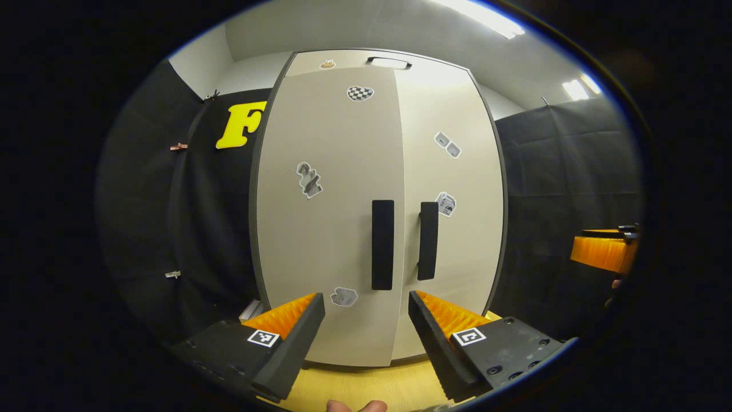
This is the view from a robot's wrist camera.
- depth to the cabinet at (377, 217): 26.3 cm
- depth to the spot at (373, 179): 30.5 cm
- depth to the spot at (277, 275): 28.1 cm
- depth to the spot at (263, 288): 27.6 cm
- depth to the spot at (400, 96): 31.8 cm
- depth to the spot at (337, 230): 29.8 cm
